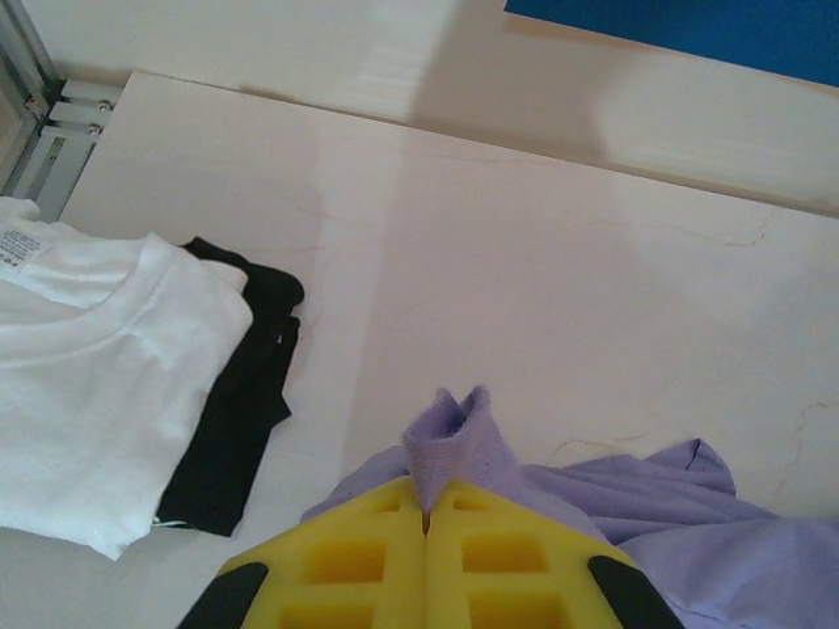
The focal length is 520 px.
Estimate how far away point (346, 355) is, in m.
0.385
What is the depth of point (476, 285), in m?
0.435
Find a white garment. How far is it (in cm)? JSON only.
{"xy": [121, 330], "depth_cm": 29.8}
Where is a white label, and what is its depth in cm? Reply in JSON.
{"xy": [19, 248], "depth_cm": 30.5}
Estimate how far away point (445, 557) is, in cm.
6.5
